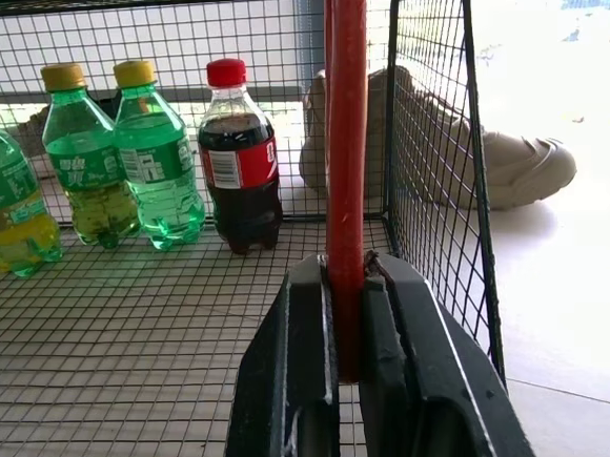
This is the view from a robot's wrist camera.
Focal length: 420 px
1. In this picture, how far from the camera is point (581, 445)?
Approximately 201 millimeters.
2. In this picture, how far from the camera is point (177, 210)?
Approximately 340 millimeters.
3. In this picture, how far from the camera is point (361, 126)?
Approximately 72 millimeters.
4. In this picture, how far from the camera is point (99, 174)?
Approximately 331 millimeters.
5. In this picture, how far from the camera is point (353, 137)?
Approximately 72 millimeters.
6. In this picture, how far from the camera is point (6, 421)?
Approximately 219 millimeters.
